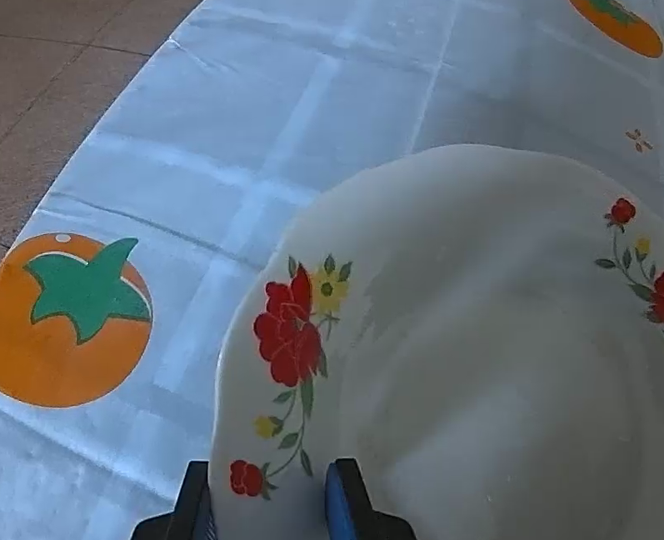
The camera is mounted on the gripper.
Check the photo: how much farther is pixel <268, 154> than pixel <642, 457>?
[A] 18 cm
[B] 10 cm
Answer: B
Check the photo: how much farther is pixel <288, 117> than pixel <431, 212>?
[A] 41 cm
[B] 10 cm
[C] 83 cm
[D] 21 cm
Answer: B
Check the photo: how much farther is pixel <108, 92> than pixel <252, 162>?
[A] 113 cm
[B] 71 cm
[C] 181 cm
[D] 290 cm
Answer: A
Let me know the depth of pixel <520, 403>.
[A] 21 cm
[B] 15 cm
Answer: B
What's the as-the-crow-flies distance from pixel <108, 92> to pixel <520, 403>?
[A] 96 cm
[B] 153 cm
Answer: B
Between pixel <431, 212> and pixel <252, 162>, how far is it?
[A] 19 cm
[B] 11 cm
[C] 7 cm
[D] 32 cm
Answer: B
